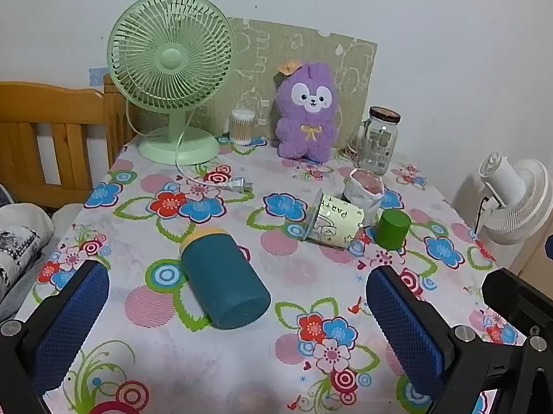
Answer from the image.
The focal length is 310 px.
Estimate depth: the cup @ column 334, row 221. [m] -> Around 0.394 metres.
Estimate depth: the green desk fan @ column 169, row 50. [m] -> Around 0.454 metres.
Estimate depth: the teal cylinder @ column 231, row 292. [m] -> Around 0.280 metres.
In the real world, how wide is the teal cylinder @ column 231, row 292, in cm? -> Close to 6.5 centimetres.
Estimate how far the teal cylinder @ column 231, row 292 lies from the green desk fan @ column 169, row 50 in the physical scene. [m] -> roughly 0.367 metres
